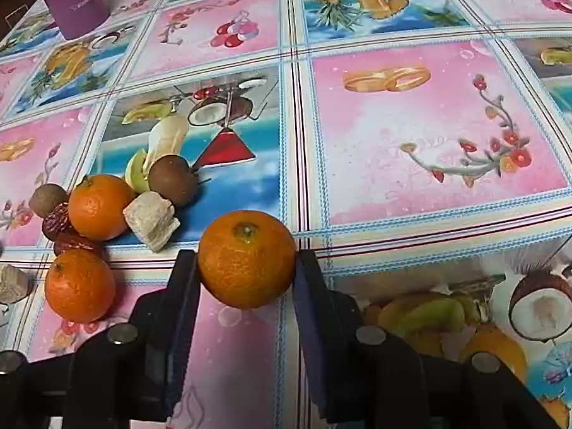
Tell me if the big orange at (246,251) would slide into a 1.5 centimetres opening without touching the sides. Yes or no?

no

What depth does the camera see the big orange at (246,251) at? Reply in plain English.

Maybe 11.0 centimetres.

